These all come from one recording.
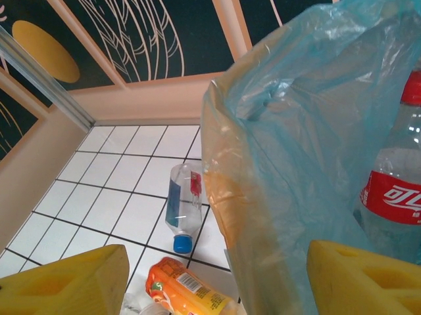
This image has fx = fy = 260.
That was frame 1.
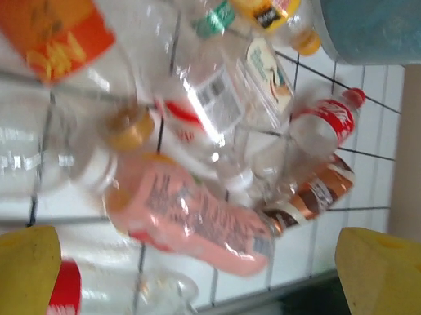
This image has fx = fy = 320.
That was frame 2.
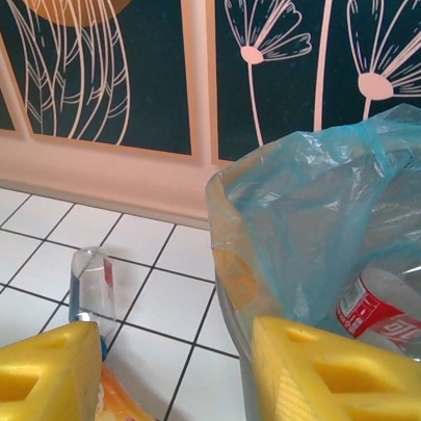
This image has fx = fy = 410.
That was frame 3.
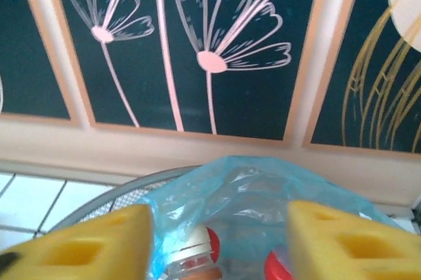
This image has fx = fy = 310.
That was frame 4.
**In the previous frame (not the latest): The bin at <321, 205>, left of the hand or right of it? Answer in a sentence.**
In the photo, the bin at <321, 205> is found to the right of the gripper.

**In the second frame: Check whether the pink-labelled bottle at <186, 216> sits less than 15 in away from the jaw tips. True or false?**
True.

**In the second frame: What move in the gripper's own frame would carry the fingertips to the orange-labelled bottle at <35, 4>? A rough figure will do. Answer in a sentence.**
The TCP reaches the orange-labelled bottle at <35, 4> after a tool-frame translation of 3 in to the left, 2 in up and 5 in forward.

